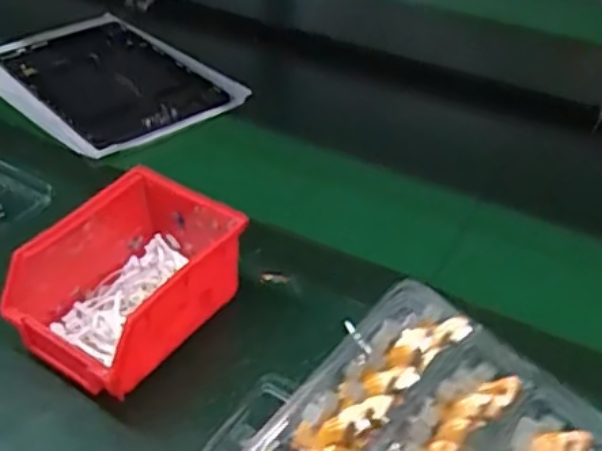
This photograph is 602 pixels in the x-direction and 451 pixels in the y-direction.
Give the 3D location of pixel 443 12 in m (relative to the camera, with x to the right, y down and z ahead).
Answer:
(0.231, -0.344, 1.231)

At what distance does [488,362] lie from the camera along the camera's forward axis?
1.292 feet

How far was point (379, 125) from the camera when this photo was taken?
0.884 metres

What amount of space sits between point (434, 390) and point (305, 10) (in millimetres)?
956

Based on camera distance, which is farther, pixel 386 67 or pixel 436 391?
pixel 386 67

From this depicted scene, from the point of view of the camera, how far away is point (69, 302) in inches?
21.64

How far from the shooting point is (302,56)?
3.073ft

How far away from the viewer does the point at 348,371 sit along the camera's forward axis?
385 mm

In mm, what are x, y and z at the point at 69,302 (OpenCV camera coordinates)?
(-167, 55, 550)

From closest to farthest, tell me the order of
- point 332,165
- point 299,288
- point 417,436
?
point 417,436 → point 299,288 → point 332,165

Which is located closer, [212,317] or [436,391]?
[436,391]

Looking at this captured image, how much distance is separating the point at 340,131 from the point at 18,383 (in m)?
0.500

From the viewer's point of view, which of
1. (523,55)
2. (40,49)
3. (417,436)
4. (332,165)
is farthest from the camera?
(523,55)

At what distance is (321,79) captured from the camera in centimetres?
90.7

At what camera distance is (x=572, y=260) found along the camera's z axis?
0.612 metres

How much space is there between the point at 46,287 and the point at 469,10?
91.8 centimetres

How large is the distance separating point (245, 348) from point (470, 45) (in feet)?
2.954

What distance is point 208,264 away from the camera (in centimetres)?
51.1

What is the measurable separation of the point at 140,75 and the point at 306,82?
19.5cm

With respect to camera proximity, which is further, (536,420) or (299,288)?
(299,288)

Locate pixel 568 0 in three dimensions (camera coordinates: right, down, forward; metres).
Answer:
(0.421, -0.353, 1.197)

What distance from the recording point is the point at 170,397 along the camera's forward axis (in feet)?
1.616

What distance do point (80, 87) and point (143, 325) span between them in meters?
0.438
